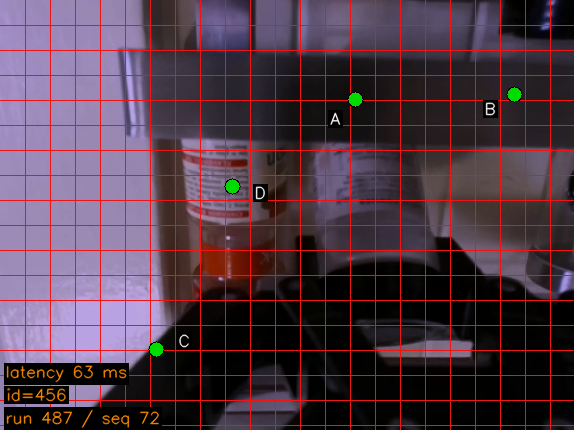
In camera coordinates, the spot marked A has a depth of 127 mm.
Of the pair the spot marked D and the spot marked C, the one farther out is the spot marked D.
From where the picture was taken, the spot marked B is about 129 mm away.
